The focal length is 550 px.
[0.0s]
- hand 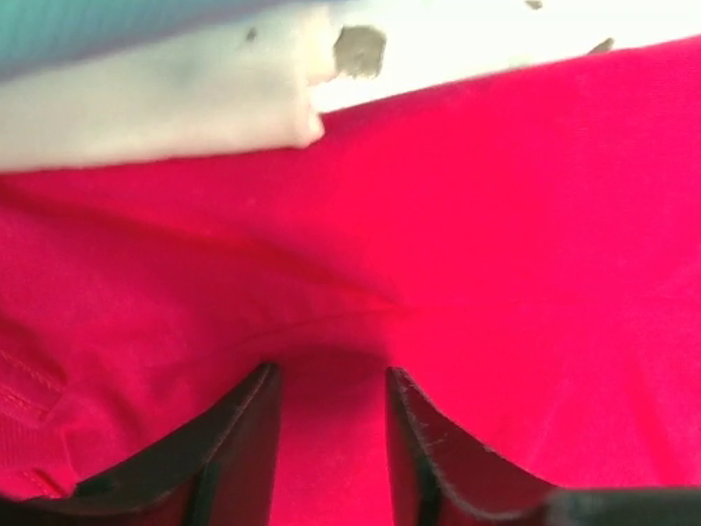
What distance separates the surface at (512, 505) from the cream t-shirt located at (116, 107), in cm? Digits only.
10.1
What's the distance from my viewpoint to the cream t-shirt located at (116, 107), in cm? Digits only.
11.0
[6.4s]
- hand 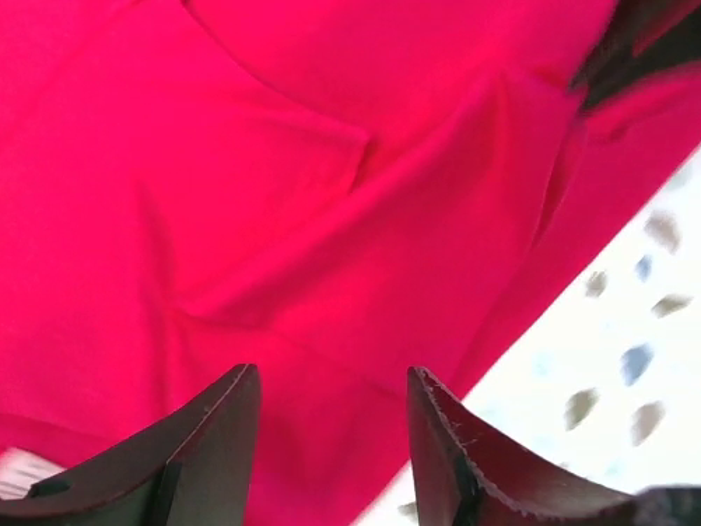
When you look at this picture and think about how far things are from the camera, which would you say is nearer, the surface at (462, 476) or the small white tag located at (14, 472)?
surface at (462, 476)
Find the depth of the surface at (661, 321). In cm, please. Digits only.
23.8
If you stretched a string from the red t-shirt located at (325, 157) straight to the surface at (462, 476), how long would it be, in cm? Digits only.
17.9
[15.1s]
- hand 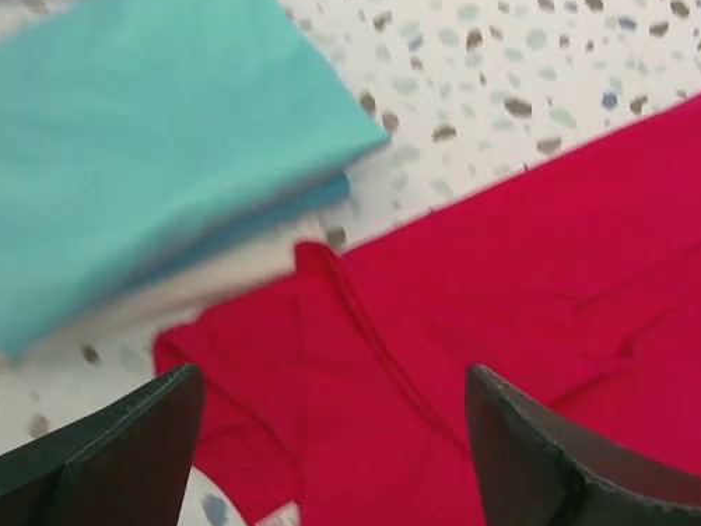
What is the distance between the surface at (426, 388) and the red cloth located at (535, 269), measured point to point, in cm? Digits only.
10.7
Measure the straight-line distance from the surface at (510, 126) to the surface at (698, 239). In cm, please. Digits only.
15.1
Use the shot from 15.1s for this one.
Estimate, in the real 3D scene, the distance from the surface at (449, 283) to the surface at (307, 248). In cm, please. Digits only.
9.3
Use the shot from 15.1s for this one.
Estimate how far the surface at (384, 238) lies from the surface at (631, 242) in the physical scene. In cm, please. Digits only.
16.6
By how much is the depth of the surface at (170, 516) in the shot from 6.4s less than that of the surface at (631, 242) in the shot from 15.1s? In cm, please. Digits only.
28.4
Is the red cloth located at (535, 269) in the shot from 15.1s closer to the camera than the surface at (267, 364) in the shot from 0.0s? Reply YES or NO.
NO
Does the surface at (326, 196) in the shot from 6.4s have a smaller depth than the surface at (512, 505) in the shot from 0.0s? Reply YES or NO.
NO
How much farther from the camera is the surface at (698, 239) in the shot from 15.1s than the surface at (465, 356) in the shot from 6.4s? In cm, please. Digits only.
12.8
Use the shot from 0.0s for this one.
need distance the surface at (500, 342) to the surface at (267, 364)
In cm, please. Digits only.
6.7
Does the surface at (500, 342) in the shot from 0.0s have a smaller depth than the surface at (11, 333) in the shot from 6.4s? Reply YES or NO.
YES
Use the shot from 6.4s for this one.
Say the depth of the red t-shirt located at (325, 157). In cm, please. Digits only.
23.5
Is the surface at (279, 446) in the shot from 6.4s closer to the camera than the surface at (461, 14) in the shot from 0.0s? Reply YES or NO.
NO
